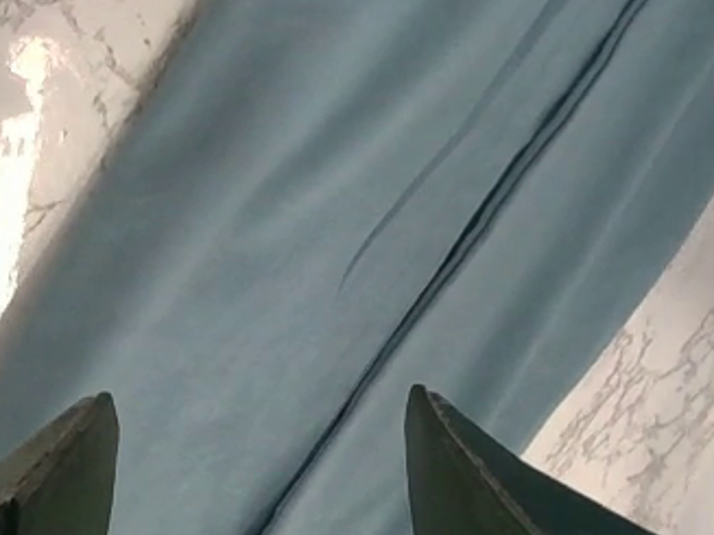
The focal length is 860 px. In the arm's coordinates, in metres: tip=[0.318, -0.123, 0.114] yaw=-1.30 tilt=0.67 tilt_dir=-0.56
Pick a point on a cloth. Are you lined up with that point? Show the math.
Cloth: pixel (518, 7)
Where the gripper would land, going straight down: (61, 225)
Offset right in the image ≈ 0.158 m
Offset up in the image ≈ 0.046 m
Image right, in the arm's axes = (cos(yaw), sin(yaw)) = (cos(-1.30), sin(-1.30)) = (0.267, -0.964)
Image up, in the arm's axes = (-sin(yaw), cos(yaw)) = (0.964, 0.267)
Move = offset right × image right + offset up × image up = 0.158 × (0.267, -0.964) + 0.046 × (0.964, 0.267) = (0.087, -0.140) m
Target = tip + move = (0.318, -0.123) + (0.087, -0.140) = (0.405, -0.263) m
Length of the move = √(0.087² + (-0.140)²) = 0.165 m
Lined up (within 0.02 m)? 0.165 ≥ 0.02, so no
